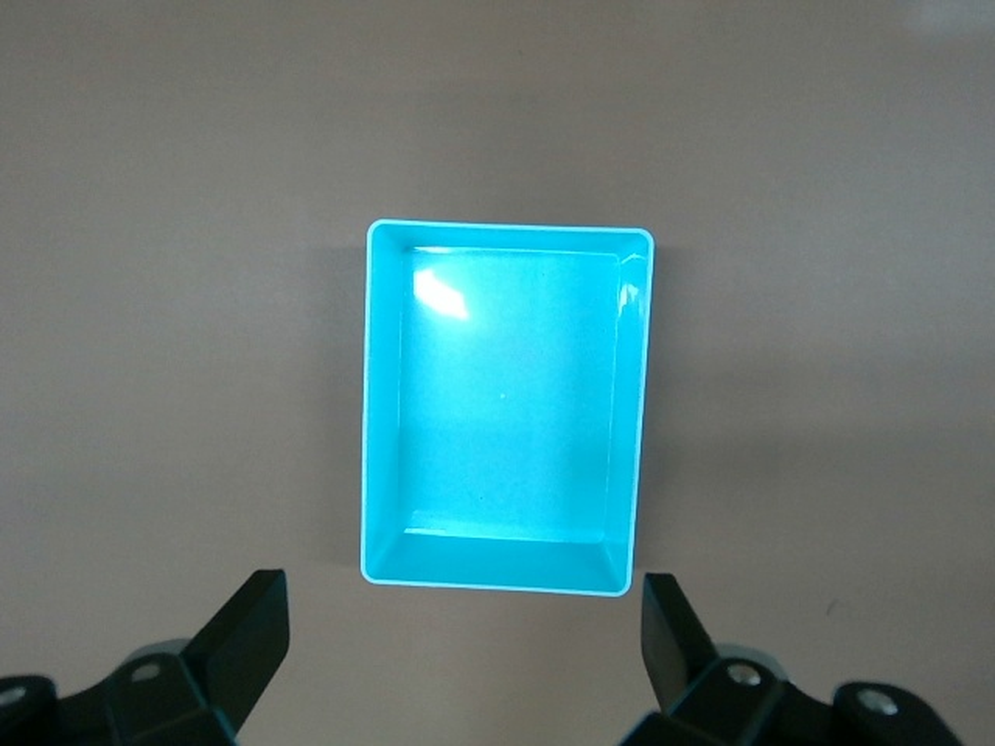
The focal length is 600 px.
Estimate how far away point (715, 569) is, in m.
0.632
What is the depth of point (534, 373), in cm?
61.6
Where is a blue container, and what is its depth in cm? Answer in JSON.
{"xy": [509, 330], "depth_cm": 61.3}
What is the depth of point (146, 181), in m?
0.606
